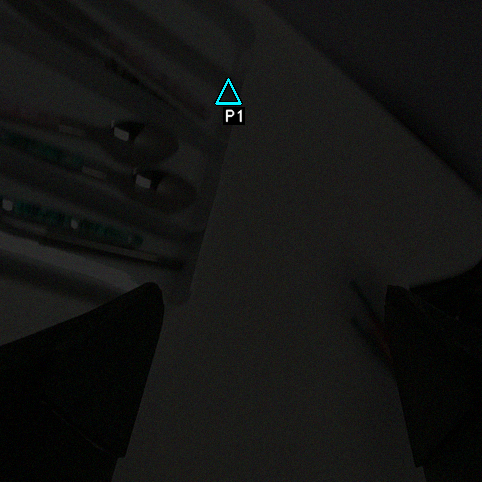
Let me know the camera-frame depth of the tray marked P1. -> About 44.2cm.
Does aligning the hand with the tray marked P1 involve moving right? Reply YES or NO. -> NO.
